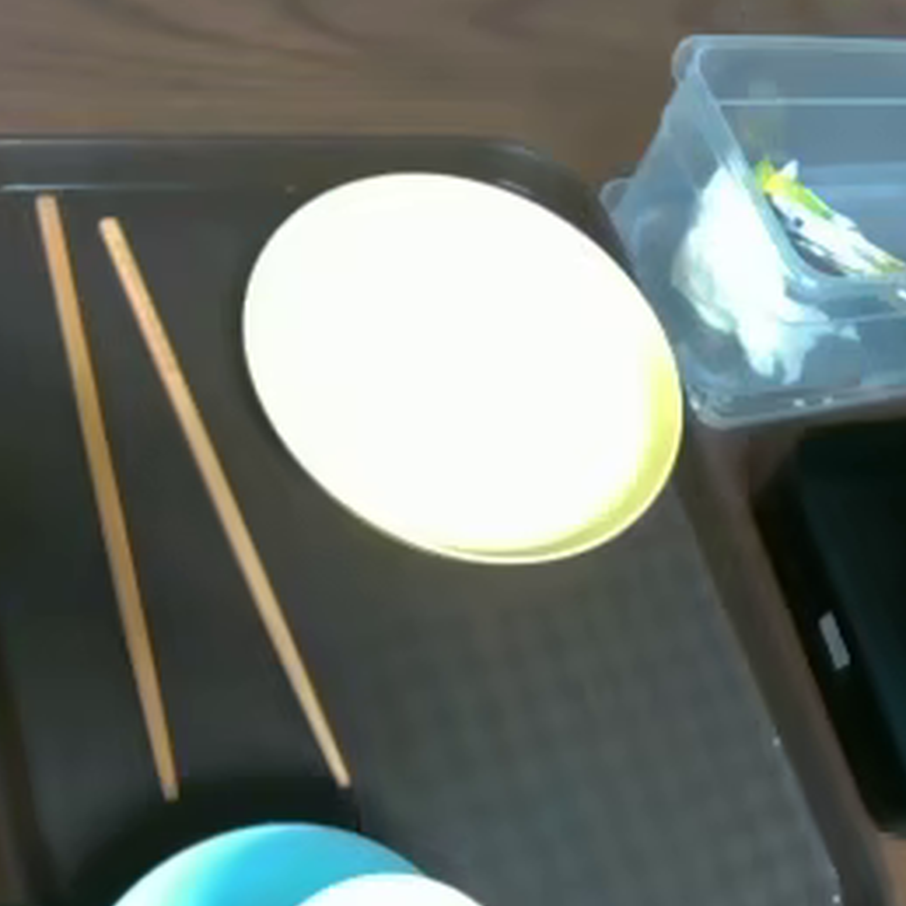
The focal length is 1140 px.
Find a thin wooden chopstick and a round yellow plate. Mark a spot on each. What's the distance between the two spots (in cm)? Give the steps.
Thin wooden chopstick: pixel (110, 229), depth: about 44.1 cm
Round yellow plate: pixel (459, 358), depth: about 47.9 cm
Gap in the image plane: about 13.9 cm
Depth gap = 47.9 - 44.1 = 3.8 cm
Straight-line distance = sqrt(gap in the image plane^2 + depth gap^2) = sqrt(13.9^2 + 3.8^2) = 14.4 cm
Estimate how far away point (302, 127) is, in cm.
50.7
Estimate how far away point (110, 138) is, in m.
0.452
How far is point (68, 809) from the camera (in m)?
0.354
